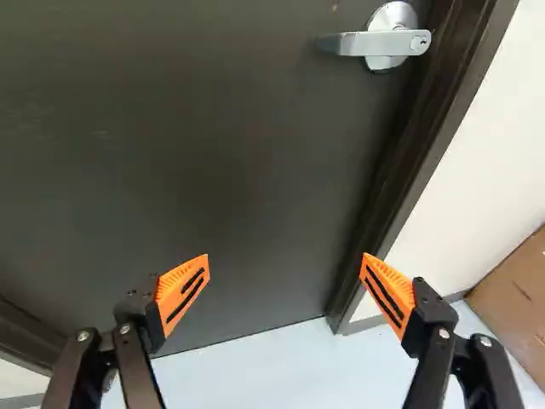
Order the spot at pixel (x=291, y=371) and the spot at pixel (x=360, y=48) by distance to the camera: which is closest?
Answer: The spot at pixel (x=360, y=48), by the look of it.
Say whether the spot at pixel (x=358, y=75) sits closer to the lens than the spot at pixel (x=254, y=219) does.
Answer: yes
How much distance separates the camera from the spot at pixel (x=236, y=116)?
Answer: Depth: 12.8 inches.
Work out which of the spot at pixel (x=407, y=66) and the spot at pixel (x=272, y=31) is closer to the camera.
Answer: The closer one is the spot at pixel (x=272, y=31).
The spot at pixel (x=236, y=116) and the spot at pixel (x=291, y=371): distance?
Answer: It comes to 38.1 inches.
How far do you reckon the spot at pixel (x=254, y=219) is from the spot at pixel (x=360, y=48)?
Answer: Around 13.8 inches, point to point.
